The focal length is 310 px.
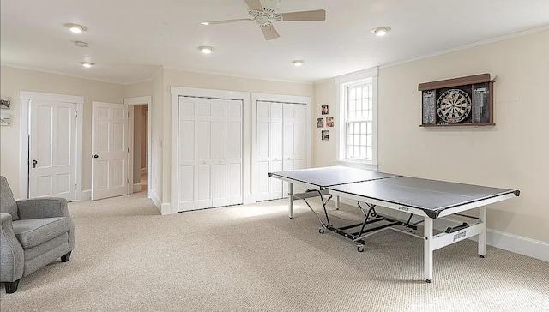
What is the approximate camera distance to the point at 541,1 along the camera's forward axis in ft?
8.21

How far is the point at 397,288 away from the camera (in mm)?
2514

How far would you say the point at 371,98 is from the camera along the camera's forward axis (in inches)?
206

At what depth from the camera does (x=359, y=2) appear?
254 cm

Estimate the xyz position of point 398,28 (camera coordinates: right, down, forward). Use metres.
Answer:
(1.26, -1.29, 3.14)

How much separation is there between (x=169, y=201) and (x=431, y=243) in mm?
3758

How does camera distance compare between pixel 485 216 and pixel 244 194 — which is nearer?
pixel 485 216

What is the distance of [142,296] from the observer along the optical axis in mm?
2383

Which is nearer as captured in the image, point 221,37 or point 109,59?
point 221,37

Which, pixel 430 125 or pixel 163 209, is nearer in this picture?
pixel 430 125

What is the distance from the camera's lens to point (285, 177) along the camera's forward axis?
14.0 feet

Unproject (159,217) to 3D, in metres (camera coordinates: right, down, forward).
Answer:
(-1.74, 0.93, 4.70)

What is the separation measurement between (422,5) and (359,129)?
2.97m

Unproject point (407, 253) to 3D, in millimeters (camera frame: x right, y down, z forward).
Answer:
(1395, 1025, 3264)

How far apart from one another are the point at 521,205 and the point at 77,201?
22.0ft

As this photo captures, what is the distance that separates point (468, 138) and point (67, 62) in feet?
18.3

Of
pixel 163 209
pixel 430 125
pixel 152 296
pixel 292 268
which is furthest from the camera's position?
pixel 163 209

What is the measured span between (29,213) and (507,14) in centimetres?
481

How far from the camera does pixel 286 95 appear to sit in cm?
595

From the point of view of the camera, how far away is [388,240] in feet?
12.0

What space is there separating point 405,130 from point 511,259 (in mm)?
2013

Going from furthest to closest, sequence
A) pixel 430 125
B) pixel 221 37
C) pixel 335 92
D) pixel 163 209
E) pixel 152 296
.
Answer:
pixel 335 92
pixel 163 209
pixel 430 125
pixel 221 37
pixel 152 296

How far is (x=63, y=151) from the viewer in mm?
5496
